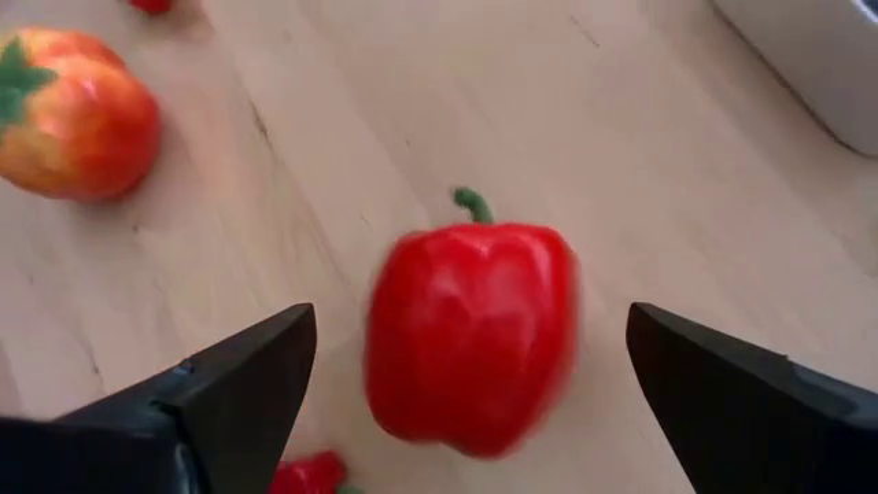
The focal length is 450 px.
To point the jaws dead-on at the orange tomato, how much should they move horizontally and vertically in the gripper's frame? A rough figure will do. Roughly 17 centimeters left and 3 centimeters up.
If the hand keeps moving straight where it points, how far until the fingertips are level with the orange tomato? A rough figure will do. 11 centimeters more.
